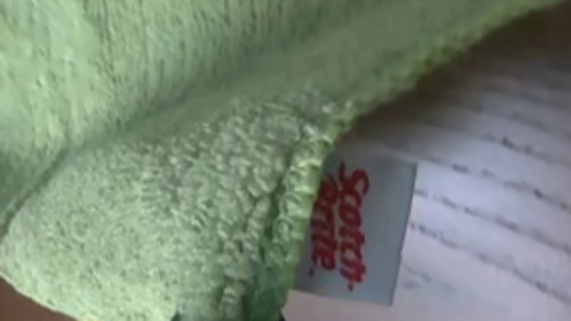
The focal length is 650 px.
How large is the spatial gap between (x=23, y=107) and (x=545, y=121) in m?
0.170

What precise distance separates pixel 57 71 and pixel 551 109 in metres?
0.146

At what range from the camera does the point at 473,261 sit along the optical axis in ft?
0.478

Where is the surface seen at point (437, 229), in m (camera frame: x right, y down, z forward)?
(0.033, 0.015, 0.148)

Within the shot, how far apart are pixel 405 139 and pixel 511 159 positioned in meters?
0.022

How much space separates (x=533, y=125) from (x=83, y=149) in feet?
0.454

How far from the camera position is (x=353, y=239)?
0.513ft

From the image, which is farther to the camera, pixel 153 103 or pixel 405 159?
pixel 153 103

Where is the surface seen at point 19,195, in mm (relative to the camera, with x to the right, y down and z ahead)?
(-98, 13, 231)

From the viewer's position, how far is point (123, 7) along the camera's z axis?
174 millimetres

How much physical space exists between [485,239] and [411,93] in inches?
1.35

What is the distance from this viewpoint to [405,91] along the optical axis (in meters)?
0.139

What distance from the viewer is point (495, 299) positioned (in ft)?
0.482

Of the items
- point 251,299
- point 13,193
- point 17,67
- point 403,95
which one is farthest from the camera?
point 13,193

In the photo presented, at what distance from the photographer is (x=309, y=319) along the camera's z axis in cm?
18.1

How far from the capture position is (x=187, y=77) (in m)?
0.173

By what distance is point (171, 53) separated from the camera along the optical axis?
0.172m

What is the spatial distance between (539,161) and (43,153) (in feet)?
0.534

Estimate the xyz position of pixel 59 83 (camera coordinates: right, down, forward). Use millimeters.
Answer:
(-73, -25, 203)

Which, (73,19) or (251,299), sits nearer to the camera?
(251,299)

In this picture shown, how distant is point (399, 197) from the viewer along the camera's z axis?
14.8cm

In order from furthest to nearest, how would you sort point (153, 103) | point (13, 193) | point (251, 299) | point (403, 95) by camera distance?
point (13, 193), point (153, 103), point (403, 95), point (251, 299)
